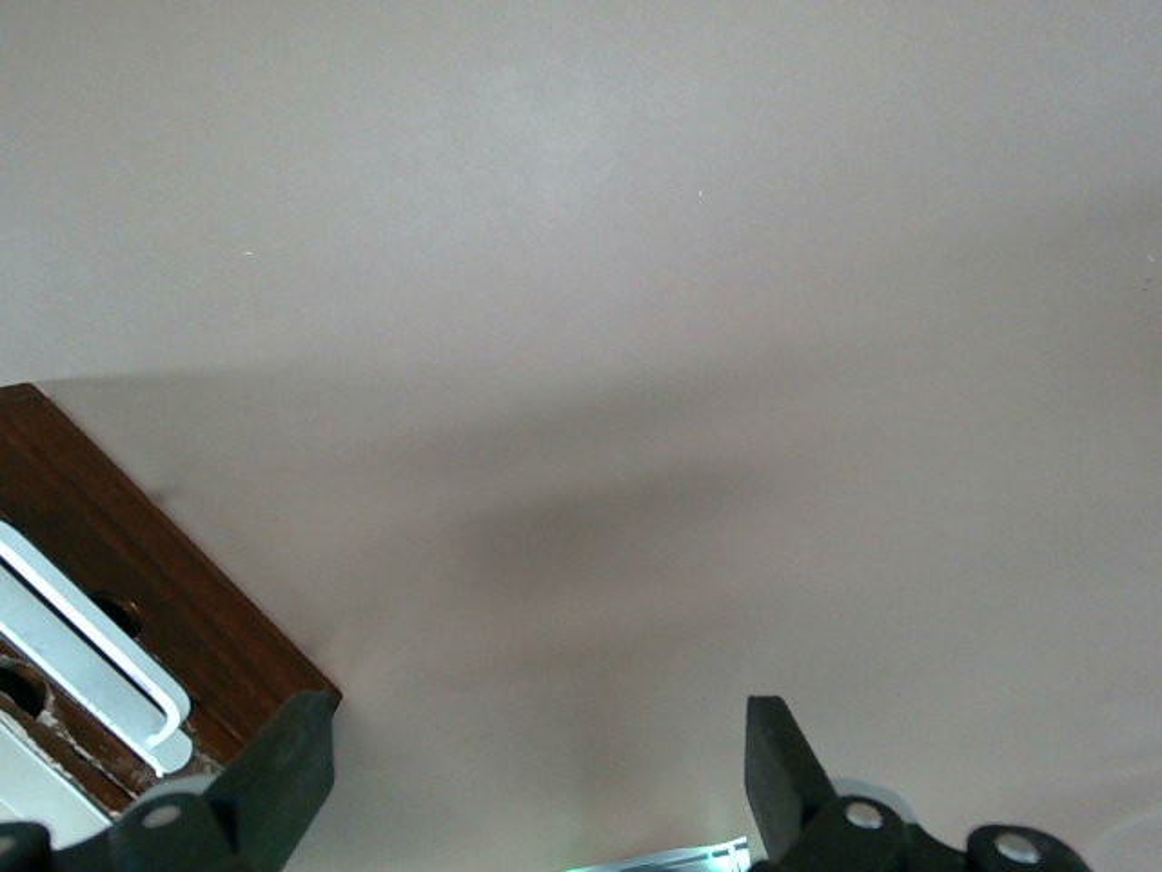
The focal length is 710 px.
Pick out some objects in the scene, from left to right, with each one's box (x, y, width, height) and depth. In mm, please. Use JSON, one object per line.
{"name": "dark brown wooden box", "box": [0, 385, 340, 429], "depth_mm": 489}
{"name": "white metal bracket", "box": [0, 521, 192, 255], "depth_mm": 414}

